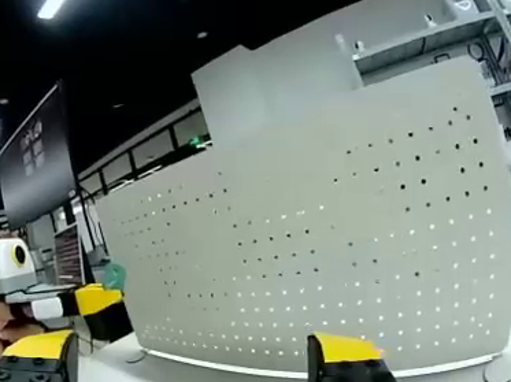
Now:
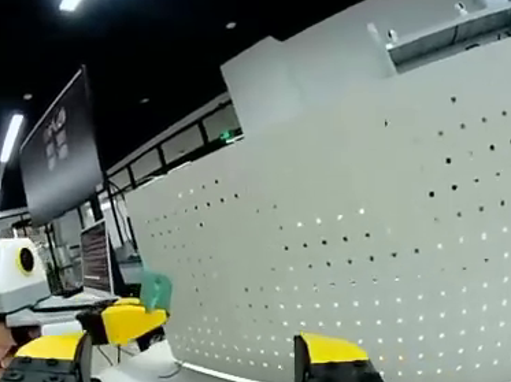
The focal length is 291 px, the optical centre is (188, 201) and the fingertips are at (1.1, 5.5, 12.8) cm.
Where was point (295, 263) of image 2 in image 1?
[256, 256]
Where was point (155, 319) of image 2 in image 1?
[112, 296]
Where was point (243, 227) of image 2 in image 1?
[210, 225]
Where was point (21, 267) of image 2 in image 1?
[16, 260]
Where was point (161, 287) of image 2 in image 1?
[118, 274]
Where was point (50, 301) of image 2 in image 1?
[37, 287]
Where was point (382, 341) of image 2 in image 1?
[327, 323]
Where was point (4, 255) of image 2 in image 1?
[3, 251]
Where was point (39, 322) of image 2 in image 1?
[30, 299]
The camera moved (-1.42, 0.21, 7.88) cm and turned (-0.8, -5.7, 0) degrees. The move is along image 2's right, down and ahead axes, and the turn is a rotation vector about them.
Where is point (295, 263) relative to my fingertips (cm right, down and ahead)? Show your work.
Same point in image 1: (256, 256)
Lens distortion: too large to triangulate
Depth ≈ 32.5 cm
Right of the camera ≈ 12.8 cm
Down from the camera ≈ 7.4 cm
From the fingertips = (right, down, depth) - fingertips = (12.8, 7.4, 32.5) - (1.1, 5.5, 12.8) = (11.7, 1.9, 19.7) cm
Is that point where the fingertips would close? no
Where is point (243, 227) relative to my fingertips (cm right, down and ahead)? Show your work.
Same point in image 1: (210, 225)
Lens distortion: small
Without the rotation = (210, 225) rotated by (0.8, 5.7, 0) degrees = (239, 221)
Disparity in y = 221 - 227 = -6 px, too small to triangulate
Depth ≈ 37.3 cm
Right of the camera = (x - centre x) * depth / focal length = (243 - 188) * 37.3 / 291 = 7.0 cm
Down from the camera = (y - centre y) * depth / focal length = (227 - 201) * 37.3 / 291 = 3.3 cm
From the fingertips = (right, down, depth) - fingertips = (7.0, 3.3, 37.3) - (1.1, 5.5, 12.8) = (5.9, -2.2, 24.5) cm
Is that point where the fingertips would close? no
